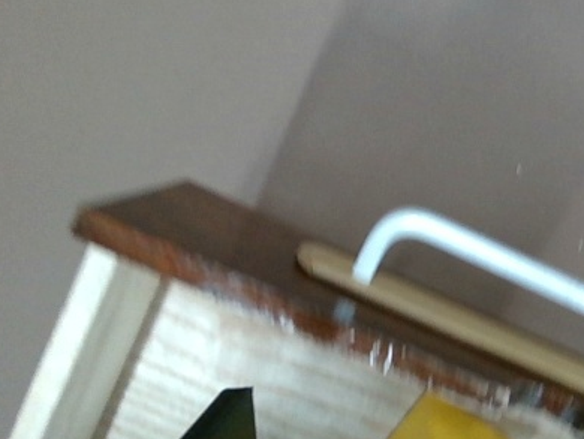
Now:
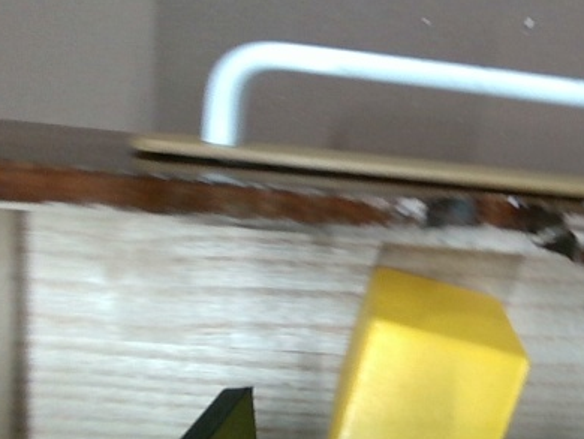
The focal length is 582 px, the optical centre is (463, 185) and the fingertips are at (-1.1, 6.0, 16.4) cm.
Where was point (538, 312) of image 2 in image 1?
out of view
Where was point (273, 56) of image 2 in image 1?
[421, 226]
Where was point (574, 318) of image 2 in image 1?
out of view
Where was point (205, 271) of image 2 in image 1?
[296, 349]
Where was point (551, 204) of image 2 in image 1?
out of view
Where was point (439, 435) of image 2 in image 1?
out of view
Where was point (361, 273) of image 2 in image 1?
[416, 390]
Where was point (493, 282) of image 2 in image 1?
[517, 430]
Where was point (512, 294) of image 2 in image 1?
out of view
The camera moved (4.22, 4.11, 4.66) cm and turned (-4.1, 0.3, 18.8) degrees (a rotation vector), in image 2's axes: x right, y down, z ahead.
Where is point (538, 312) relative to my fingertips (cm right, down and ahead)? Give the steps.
Match in image 1: out of view, so can't triangulate
Estimated depth ≈ 22.1 cm
Right of the camera = (x - centre x) × depth / focal length = (538 - 463) × 22.1 / 582 = 2.8 cm
Down from the camera = (y - centre y) × depth / focal length = (312 - 185) × 22.1 / 582 = 4.8 cm
From the fingertips = (right, down, depth) - fingertips = (2.8, 4.8, 22.1) - (-1.1, 6.0, 16.4) = (3.9, -1.2, 5.7) cm
Is that point where the fingertips would close? no
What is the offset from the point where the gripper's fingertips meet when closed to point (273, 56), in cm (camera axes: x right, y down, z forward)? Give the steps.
Match in image 1: (421, 226)
Lens distortion: small
With the camera's turn undone = (421, 226) rotated by (4.1, -0.3, -18.8) degrees = (427, 197)
Disparity in x = 427 - 273 = 154 px
Pixels from centre = 427 - 463 = -36 px
Depth = (focal length × move right - pixels from centre × move ahead) / disparity = (582 × 4.22 - (-36) × 4.66) / 154 = (2456.04 - (-167.76)) / 154 = 2623.8 / 154 = 17.0 cm
Right of the camera = (x - centre x) × depth / focal length = (273 - 463) × 17.0 / 582 = -5.5 cm
Down from the camera = (y - centre y) × depth / focal length = (56 - 185) × 17.0 / 582 = -3.8 cm
From the fingertips = (right, down, depth) - fingertips = (-5.5, -3.8, 17.0) - (-1.1, 6.0, 16.4) = (-4.4, -9.8, 0.6) cm
Is that point where the fingertips would close? no
